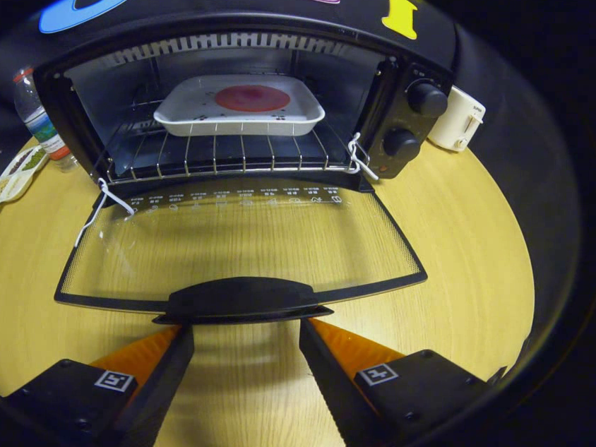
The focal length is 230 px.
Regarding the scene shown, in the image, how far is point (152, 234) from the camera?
0.610 ft

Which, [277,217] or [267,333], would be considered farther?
[277,217]

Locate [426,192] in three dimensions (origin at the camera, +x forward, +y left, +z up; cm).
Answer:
(29.8, -19.1, 5.1)

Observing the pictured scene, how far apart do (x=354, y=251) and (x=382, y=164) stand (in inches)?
4.33

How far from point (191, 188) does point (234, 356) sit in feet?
0.628

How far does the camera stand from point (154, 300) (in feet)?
0.464

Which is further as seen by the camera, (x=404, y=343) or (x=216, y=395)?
(x=404, y=343)

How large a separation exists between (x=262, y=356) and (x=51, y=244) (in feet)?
0.871

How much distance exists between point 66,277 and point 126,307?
9.3cm

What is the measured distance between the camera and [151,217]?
7.70 inches

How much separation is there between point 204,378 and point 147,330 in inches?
2.57

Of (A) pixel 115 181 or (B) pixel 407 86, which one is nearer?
(B) pixel 407 86

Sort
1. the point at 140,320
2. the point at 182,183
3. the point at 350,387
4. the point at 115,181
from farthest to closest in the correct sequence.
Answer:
1. the point at 182,183
2. the point at 115,181
3. the point at 140,320
4. the point at 350,387

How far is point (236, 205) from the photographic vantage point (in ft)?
0.729

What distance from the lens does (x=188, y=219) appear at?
0.666 ft

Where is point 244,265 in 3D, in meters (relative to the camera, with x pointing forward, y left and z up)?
(0.189, 0.044, -0.040)

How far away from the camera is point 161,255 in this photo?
0.579 feet

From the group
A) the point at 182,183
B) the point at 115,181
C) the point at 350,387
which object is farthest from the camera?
the point at 182,183

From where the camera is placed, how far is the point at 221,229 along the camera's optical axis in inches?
8.02

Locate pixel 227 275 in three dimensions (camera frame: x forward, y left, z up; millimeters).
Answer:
(180, 57, -49)

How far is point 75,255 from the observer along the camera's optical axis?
15.0 cm

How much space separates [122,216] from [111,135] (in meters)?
0.102

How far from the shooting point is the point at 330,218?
0.235 m
